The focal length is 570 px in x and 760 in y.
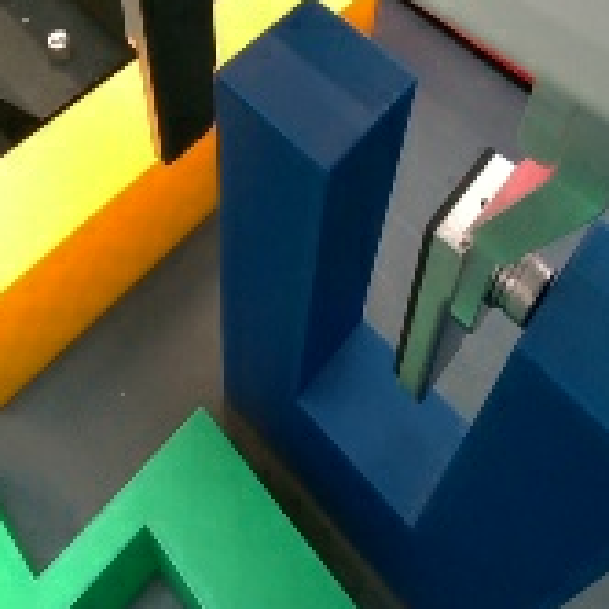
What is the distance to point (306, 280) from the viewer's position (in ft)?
0.421

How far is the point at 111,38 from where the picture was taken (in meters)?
0.266

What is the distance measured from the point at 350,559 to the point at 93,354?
0.338 ft

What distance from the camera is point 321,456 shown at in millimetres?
165

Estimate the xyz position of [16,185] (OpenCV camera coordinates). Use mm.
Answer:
(-94, -29, 181)

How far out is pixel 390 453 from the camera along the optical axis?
15.5 centimetres

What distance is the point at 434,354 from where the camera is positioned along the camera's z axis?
13.1cm

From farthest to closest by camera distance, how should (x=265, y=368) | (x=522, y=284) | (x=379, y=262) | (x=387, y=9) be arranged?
1. (x=387, y=9)
2. (x=379, y=262)
3. (x=265, y=368)
4. (x=522, y=284)

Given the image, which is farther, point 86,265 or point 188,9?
point 86,265

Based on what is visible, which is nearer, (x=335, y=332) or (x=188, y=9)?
(x=188, y=9)

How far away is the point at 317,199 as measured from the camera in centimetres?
11.3

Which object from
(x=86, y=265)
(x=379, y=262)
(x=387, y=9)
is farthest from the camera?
(x=387, y=9)

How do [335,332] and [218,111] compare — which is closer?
[218,111]

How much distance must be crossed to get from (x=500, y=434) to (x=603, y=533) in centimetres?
2.0

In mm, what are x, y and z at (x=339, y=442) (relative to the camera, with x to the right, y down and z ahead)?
(9, 28, 155)

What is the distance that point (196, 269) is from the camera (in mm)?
219

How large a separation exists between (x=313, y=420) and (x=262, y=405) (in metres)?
0.025

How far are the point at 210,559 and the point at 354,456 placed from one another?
43 mm

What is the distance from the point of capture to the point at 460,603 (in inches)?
5.73

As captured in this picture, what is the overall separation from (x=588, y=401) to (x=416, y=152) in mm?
181

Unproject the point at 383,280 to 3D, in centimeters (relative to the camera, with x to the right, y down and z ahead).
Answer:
(3.0, -0.7, 22.6)

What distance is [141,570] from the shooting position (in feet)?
0.511

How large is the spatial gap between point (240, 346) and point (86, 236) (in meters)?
0.059
